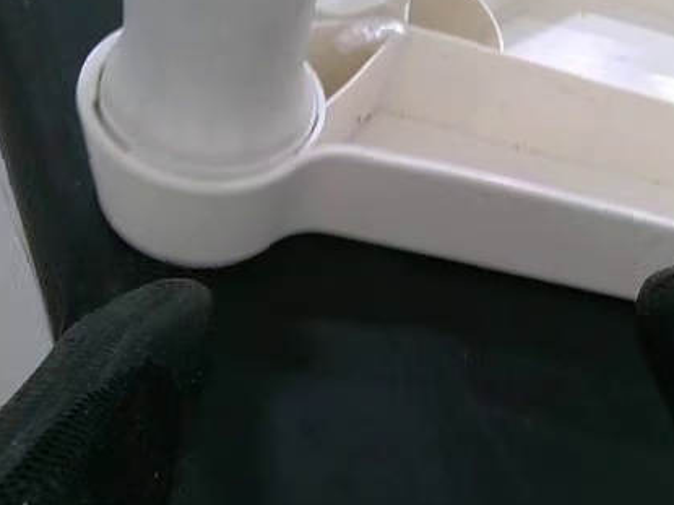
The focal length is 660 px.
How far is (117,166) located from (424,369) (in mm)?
89

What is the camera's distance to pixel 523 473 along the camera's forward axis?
0.514ft

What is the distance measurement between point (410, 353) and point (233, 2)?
9.4 centimetres

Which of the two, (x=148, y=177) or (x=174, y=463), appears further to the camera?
(x=148, y=177)

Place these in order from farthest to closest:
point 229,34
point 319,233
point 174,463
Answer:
point 319,233 > point 229,34 > point 174,463

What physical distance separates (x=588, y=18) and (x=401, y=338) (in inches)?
7.43

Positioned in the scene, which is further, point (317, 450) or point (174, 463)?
point (317, 450)

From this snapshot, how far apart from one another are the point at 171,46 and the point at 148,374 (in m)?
0.082

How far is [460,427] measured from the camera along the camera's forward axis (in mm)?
161

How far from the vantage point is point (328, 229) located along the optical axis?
0.174 m

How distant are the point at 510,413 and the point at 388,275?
48 mm

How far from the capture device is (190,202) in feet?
0.493

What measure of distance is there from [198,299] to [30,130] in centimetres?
11.9

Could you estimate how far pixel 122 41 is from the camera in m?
0.146

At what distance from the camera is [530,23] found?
264 millimetres

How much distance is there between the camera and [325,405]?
6.19 inches

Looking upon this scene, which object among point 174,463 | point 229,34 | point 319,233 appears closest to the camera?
point 174,463

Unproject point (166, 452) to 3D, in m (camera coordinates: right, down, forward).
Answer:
(-0.020, 0.024, 0.081)

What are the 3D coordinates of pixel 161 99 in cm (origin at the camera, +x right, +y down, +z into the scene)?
(-3.8, -3.3, 14.3)

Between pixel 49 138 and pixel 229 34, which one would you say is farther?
pixel 49 138

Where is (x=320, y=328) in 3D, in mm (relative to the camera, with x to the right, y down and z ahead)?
(-4, 19, 166)

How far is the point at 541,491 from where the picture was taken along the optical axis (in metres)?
0.155

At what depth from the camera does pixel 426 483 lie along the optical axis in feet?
0.500
